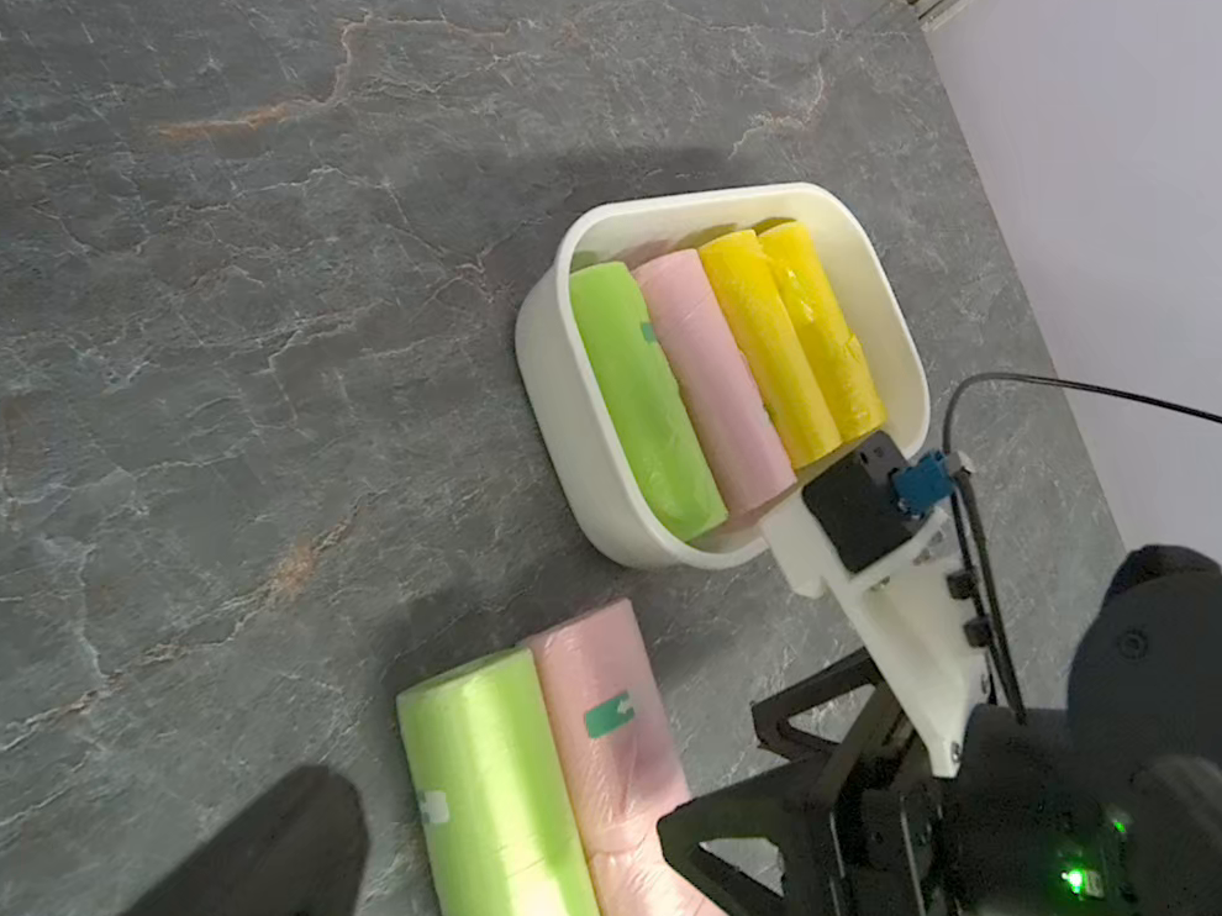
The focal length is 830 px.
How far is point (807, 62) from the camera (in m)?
0.68
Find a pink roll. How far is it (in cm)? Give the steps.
Location: (619, 757)
Edge pixels: (577, 817), (687, 784)
Apparent span = sqrt((687 - 577)^2 + (817 - 784)^2) = 115 px
Physical span ≈ 4.5 cm
Distance from the camera = focal length * physical span / apparent span = 830 * 4.5 / 115 = 32.5 cm
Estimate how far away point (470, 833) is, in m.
0.28
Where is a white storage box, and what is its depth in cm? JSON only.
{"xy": [627, 232], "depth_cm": 39.8}
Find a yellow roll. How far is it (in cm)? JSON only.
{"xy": [735, 258], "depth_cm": 44.1}
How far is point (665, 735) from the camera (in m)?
0.34
